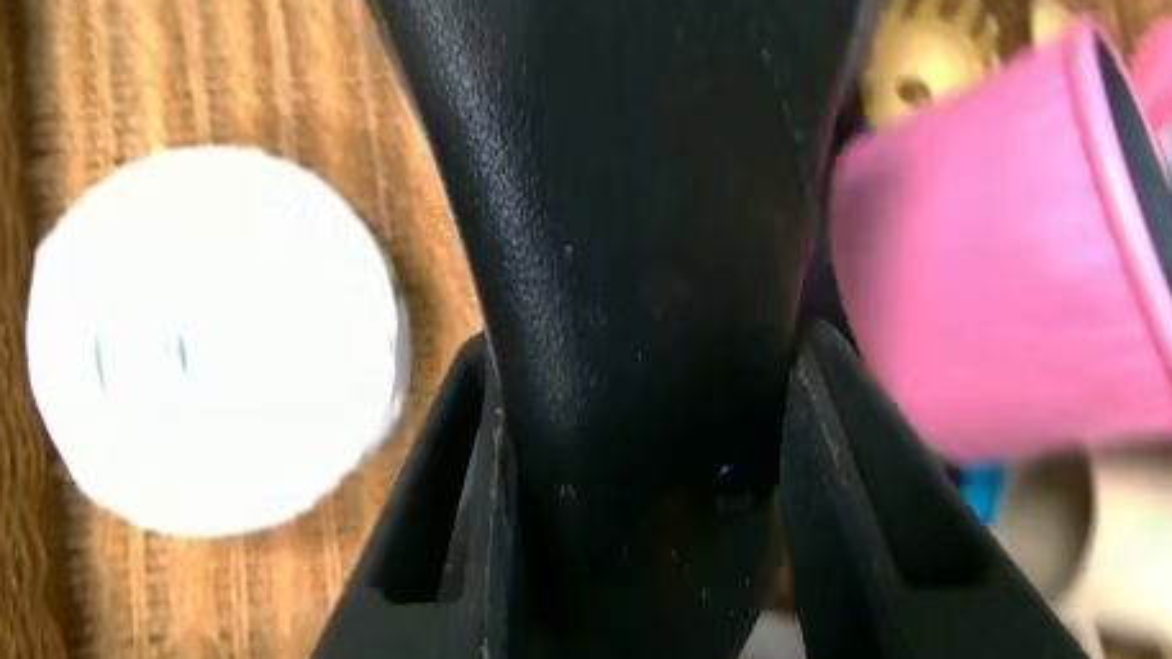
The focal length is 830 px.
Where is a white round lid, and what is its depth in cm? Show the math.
Location: (211, 339)
Opposite edges: (217, 147), (217, 537)
Size in pixels = 537 - 147 = 390 px
Actual size ≈ 10.5 cm
Distance = focal length * actual size / size in pixels = 830 * 10.5 / 390 = 22.3 cm
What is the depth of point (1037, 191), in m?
0.145
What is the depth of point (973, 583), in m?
0.079
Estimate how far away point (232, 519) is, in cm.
22.1
